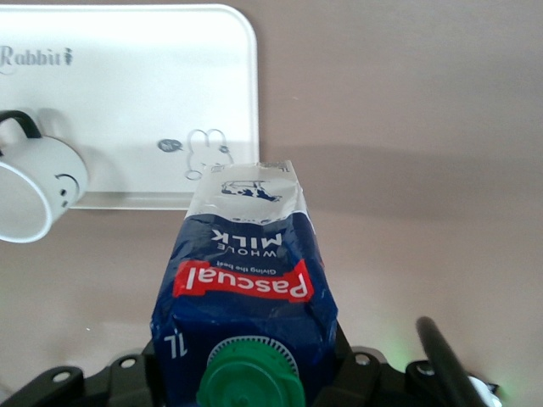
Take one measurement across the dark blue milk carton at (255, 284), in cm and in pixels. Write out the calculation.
True size ~ 6.7 cm
Edge pixels: (162, 284), (327, 284)
Size in pixels = 327 - 162 = 165 px
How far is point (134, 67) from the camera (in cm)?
33.5
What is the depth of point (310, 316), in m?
0.118
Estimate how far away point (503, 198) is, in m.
0.405
